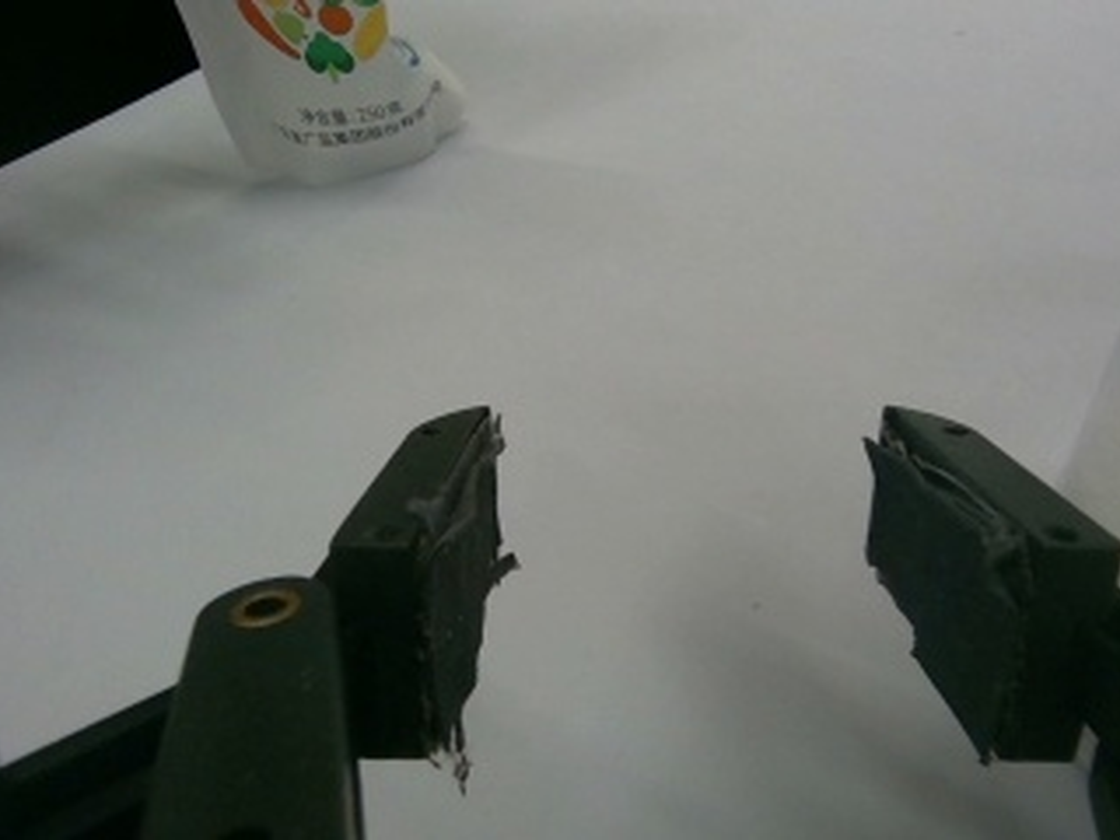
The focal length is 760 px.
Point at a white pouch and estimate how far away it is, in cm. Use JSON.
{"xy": [337, 96], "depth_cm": 25.2}
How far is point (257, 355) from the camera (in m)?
0.216
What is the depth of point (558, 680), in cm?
13.7
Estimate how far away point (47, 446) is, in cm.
20.3
